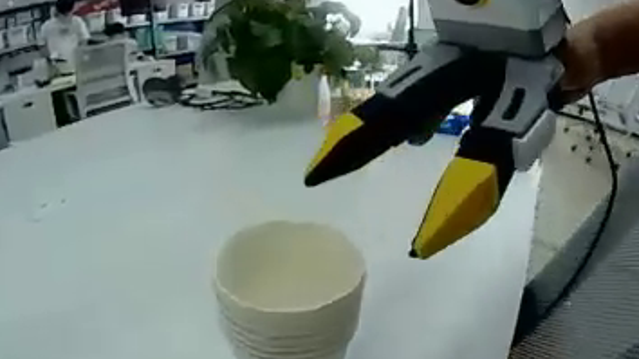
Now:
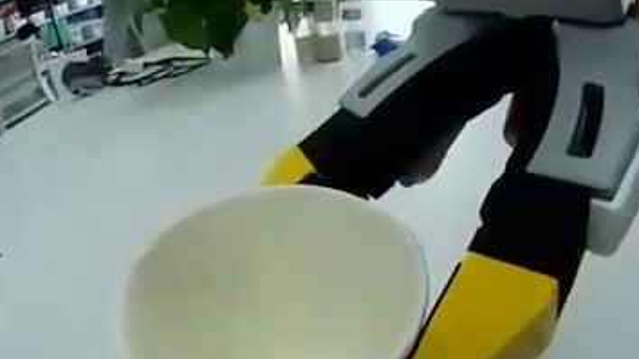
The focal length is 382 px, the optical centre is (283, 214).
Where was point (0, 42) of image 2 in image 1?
[99, 32]
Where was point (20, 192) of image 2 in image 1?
[88, 166]
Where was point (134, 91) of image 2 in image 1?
[198, 112]
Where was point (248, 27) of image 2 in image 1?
[290, 83]
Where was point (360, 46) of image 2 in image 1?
hidden
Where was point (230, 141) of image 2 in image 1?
[241, 167]
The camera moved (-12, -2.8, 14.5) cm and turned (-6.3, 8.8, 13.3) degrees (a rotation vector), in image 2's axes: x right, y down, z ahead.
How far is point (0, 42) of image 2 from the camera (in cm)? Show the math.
In image 1: (99, 32)
Lens distortion: too large to triangulate
Depth by eye ~ 359.7 cm
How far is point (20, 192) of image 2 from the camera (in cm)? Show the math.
In image 1: (88, 166)
Lens distortion: too large to triangulate
Depth by eye ~ 44.0 cm
